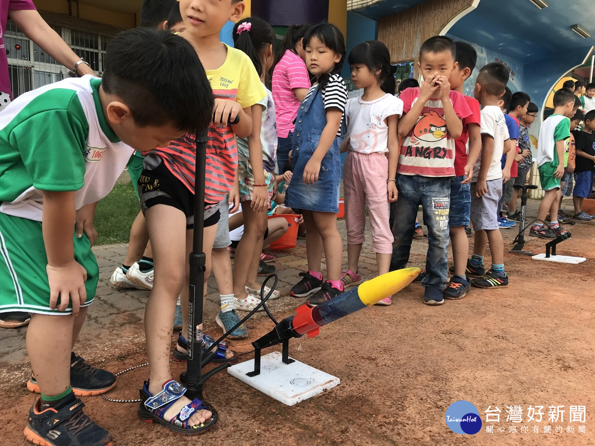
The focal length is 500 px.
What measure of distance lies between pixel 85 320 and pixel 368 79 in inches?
96.1

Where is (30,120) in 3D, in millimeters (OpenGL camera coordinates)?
(-760, 291, -1413)

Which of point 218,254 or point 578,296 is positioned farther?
point 578,296

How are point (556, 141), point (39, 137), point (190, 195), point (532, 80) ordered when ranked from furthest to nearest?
point (532, 80), point (556, 141), point (190, 195), point (39, 137)

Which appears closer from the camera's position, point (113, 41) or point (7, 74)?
point (113, 41)

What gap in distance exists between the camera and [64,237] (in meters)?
1.52

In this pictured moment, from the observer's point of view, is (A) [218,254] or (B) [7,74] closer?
(B) [7,74]

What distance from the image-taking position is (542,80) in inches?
517

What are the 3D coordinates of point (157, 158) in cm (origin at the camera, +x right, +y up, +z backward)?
(-56, 26, -200)

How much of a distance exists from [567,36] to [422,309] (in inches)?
463

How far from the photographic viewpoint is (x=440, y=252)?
11.7ft

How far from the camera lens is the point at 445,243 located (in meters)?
3.56

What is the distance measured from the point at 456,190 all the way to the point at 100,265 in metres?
2.89

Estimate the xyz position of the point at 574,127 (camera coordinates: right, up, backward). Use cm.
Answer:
(491, 169, -879)

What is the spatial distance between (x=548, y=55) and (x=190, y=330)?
14.1m

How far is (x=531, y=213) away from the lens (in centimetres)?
920

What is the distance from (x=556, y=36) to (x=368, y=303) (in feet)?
42.1

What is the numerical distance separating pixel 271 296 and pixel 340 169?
3.35 feet

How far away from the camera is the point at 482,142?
4.02 metres

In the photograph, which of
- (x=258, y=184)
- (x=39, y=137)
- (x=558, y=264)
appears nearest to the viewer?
(x=39, y=137)

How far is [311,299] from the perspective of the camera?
321 centimetres

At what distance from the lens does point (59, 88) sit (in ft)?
4.89

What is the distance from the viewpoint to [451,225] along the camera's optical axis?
3.81m
